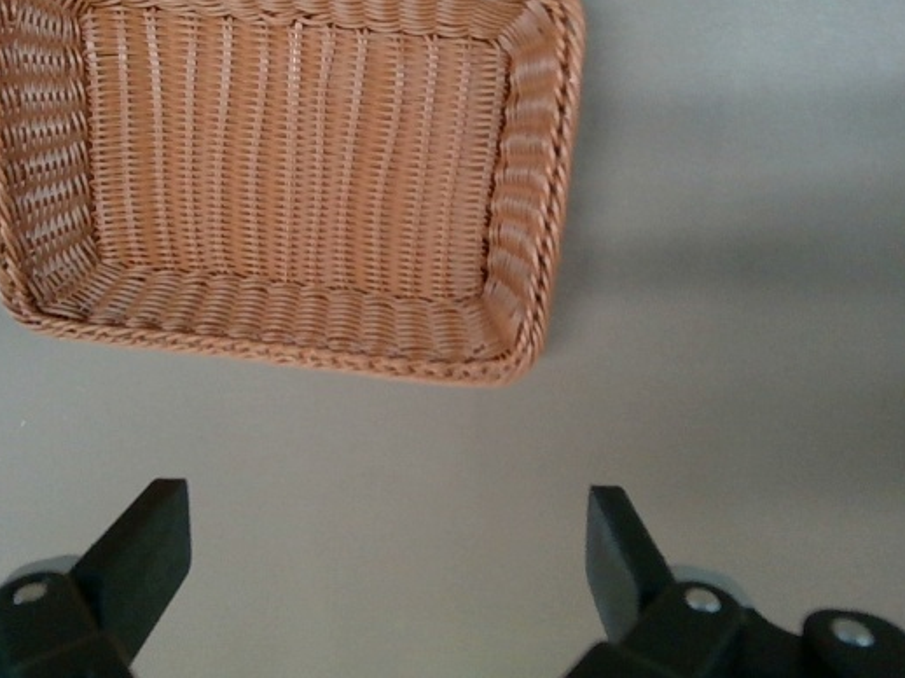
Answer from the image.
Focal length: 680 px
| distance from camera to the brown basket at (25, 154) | 42 centimeters |
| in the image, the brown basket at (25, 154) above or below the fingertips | above |
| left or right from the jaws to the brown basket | left |
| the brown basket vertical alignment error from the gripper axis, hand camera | 11 centimeters up |
